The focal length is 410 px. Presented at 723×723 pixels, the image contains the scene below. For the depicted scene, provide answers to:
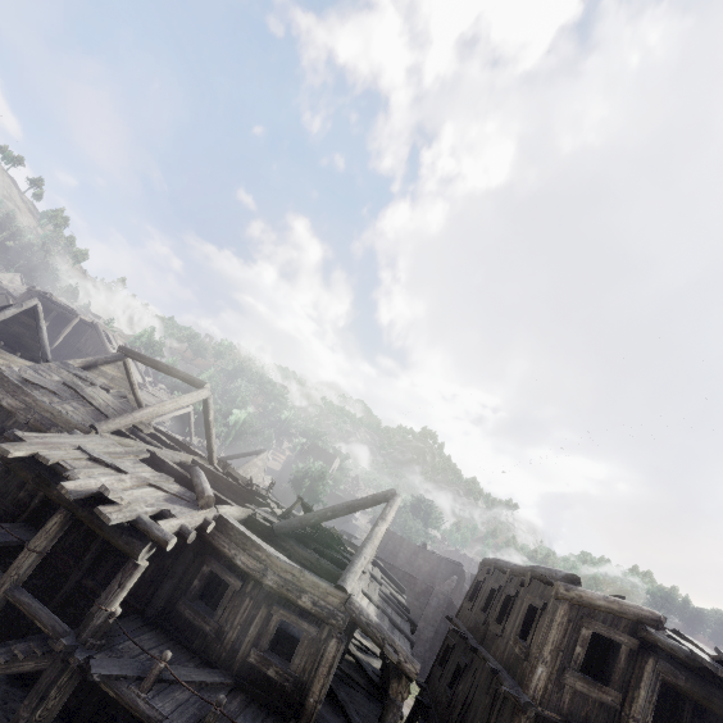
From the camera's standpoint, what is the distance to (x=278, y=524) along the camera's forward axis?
13.8 meters

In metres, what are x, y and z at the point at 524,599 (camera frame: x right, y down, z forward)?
(4.68, 6.83, 11.17)

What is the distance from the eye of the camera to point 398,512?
63506mm

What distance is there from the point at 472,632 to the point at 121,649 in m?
11.4

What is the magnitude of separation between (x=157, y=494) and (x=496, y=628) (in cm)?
1084

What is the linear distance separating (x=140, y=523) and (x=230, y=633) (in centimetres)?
391

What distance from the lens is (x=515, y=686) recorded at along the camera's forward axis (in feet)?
30.4

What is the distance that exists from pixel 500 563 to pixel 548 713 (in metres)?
6.81

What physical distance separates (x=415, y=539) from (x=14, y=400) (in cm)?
6029

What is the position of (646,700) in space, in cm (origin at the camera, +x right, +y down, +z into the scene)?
(634, 755, 846)

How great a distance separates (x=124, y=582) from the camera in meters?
9.27

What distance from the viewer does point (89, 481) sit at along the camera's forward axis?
32.3 ft

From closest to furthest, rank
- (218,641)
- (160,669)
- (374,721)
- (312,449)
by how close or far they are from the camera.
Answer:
(160,669), (218,641), (374,721), (312,449)

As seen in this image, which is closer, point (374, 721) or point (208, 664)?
point (208, 664)

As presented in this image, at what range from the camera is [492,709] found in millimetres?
9899

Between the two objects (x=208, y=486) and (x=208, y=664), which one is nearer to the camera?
(x=208, y=664)

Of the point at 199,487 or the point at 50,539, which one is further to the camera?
the point at 199,487

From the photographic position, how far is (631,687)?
8743mm

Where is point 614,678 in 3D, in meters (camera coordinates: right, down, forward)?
(5.84, 7.34, 8.84)

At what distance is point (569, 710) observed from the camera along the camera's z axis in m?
8.67

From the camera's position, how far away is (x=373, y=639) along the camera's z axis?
33.6 feet

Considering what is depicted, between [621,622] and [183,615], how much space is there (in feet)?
36.3

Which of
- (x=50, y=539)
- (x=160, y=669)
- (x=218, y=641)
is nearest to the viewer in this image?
(x=160, y=669)
